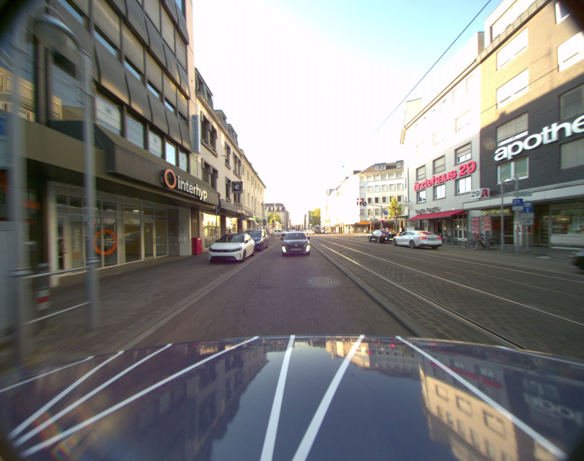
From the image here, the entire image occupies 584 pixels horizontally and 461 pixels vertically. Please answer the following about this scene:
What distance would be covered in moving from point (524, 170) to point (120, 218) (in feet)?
83.7

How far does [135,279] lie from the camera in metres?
7.22

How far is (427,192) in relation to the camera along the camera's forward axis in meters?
25.3

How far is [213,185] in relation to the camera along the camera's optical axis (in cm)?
1743

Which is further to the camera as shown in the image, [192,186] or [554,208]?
[554,208]

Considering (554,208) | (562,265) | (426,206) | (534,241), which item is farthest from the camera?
(426,206)

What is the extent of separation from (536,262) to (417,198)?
63.8ft

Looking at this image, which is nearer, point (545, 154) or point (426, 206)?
point (545, 154)

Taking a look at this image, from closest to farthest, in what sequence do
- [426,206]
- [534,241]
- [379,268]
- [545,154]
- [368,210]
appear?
[379,268] → [545,154] → [534,241] → [426,206] → [368,210]

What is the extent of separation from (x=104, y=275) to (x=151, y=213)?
6.12 m

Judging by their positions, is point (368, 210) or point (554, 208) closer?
point (554, 208)

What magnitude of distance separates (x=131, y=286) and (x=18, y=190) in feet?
12.0

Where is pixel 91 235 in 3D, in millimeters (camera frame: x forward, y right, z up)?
(9250, -9116, -124)

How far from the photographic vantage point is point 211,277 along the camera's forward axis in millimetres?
7496

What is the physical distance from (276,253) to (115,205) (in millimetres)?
9284

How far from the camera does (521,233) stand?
588 inches

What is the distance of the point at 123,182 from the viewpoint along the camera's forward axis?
6.14 m

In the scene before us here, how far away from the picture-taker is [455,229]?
70.2 ft

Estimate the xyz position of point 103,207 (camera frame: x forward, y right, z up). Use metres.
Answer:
(9.24, -8.53, 1.15)

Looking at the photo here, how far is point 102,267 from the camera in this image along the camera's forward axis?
875 cm

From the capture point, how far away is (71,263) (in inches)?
294

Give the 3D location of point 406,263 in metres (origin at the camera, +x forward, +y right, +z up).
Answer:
(9.01, 4.97, -1.34)

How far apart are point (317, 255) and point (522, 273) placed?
865 centimetres
